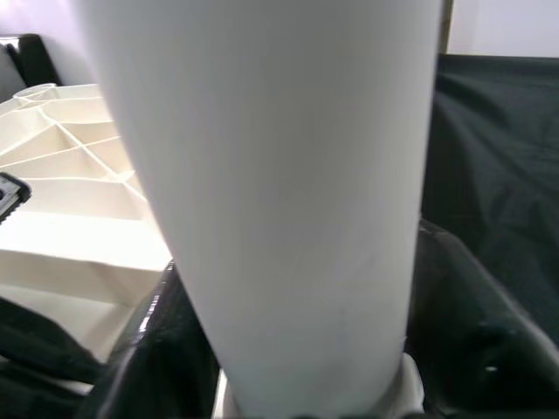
**Question:** What's the camera depth reading for pixel x=190, y=315? Reply in plain English.
**Answer:** The distance from the camera to pixel x=190, y=315 comes out to 2.4 inches.

**Question:** Could you estimate how far pixel x=383, y=83 is from the camera? Reply in plain English.
**Answer:** The camera sees pixel x=383, y=83 at a depth of 1.6 inches.

**Question:** How much distance separates the camera from pixel x=147, y=313? Reply in plain English.
**Answer:** In this image, the depth of pixel x=147, y=313 is roughly 2.4 inches.

**Question:** From the camera, how far is pixel x=464, y=249? Reply in plain English.
**Answer:** The distance from the camera to pixel x=464, y=249 is 2.6 inches.

**Question:** How far away from the viewer does pixel x=402, y=339 sit? Reply in plain English.
**Answer:** From where the picture was taken, pixel x=402, y=339 is about 2.4 inches away.

